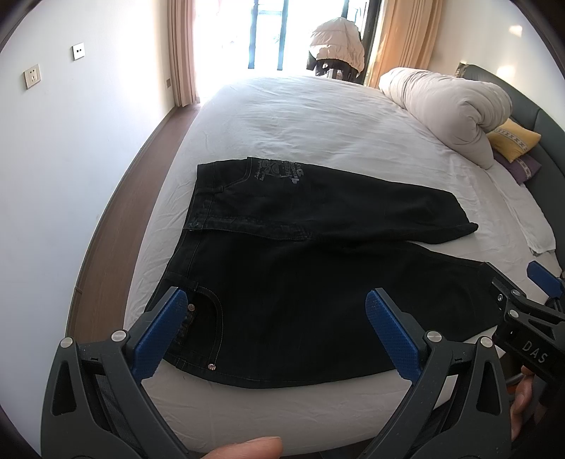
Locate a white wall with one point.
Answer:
(70, 141)

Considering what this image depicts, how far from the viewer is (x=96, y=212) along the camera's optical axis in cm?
94.6

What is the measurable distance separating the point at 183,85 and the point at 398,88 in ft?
6.632

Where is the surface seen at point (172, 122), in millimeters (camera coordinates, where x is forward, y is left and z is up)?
(1877, 1098, 1100)

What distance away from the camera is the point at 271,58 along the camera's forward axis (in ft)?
6.775

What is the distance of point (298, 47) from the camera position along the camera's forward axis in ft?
6.395

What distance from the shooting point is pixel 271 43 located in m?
1.905

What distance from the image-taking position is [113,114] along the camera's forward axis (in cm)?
93.6

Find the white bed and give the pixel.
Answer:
(300,117)

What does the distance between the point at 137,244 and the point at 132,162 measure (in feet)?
2.327

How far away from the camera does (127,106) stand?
107.1 centimetres

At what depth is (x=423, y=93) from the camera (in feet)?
3.076

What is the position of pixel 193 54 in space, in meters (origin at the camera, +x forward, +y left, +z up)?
(1.586, 0.872, 1.794)

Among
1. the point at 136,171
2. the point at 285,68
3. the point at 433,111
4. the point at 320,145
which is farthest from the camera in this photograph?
the point at 285,68

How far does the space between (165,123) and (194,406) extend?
7.475 ft

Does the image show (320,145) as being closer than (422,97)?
Yes

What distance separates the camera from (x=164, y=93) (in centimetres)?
160.9

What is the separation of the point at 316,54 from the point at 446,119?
1642 millimetres

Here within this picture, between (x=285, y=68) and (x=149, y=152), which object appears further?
(x=285, y=68)
